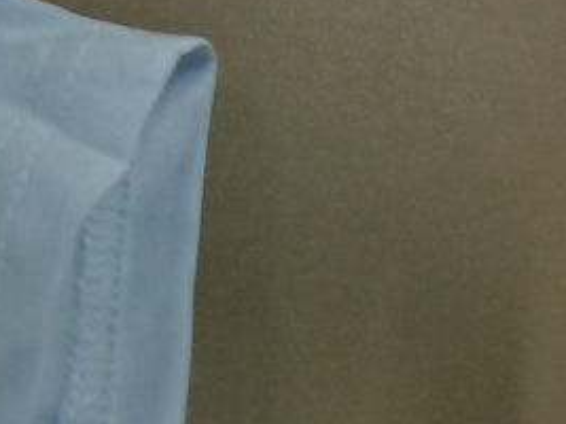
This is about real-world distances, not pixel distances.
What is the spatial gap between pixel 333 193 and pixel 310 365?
0.032 meters

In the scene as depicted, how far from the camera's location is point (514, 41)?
0.194m

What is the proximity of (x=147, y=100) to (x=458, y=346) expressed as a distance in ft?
0.243

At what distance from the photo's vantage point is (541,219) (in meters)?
0.191

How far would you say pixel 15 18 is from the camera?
16.7 centimetres

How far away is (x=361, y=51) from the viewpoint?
18.5 cm

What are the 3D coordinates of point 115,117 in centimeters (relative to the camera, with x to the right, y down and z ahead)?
(-2.7, -1.5, 16.2)

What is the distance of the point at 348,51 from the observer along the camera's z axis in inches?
7.27

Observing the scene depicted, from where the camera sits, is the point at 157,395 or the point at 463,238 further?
the point at 463,238

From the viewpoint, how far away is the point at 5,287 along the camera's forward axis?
160 millimetres

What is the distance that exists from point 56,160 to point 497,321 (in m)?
0.087

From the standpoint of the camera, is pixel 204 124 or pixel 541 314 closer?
pixel 204 124

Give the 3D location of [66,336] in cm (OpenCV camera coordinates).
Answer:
(-3.5, 2.0, 16.0)

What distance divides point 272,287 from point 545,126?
0.212 feet

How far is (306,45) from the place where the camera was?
0.183m

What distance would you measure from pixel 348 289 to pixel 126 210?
0.044m

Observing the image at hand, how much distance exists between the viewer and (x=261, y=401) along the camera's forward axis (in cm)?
17.3

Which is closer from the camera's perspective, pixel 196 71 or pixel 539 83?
pixel 196 71

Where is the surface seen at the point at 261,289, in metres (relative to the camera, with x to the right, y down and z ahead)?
(-0.004, 0.014, 0.176)

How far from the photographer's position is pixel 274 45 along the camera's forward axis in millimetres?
181

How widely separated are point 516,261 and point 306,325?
0.044 metres
